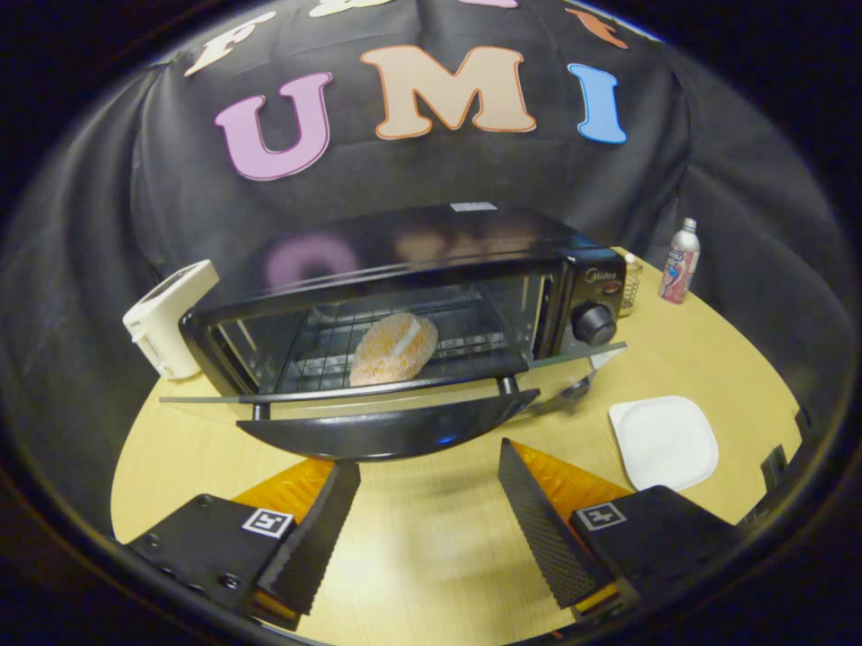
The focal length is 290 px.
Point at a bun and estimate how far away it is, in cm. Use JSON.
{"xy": [392, 349], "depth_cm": 22.0}
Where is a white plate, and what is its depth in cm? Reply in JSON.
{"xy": [663, 441], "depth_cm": 21.8}
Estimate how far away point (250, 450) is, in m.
0.264
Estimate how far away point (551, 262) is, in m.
0.169
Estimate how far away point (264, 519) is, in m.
0.060
